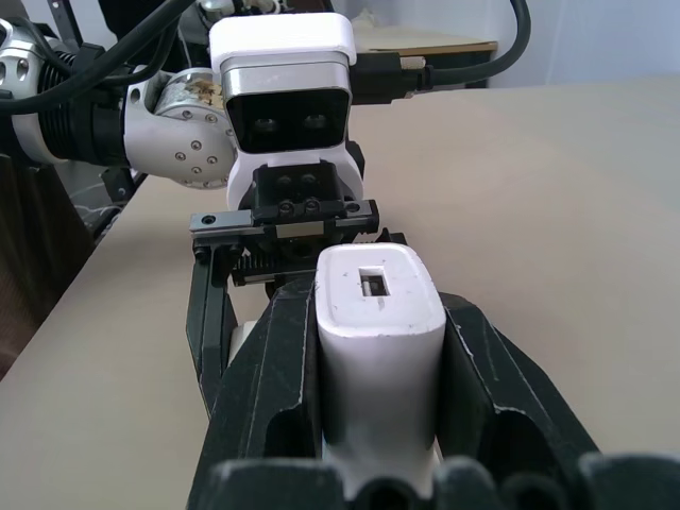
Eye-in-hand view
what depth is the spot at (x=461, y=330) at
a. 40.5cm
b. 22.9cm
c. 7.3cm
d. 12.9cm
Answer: c. 7.3cm
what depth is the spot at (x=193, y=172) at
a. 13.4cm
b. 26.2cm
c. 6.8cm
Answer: b. 26.2cm
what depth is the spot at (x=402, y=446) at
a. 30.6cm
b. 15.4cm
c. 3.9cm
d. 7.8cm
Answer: d. 7.8cm
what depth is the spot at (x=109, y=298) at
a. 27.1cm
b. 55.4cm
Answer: a. 27.1cm
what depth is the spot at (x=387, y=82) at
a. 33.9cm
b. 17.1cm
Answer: b. 17.1cm
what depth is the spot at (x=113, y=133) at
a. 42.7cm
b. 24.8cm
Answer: b. 24.8cm
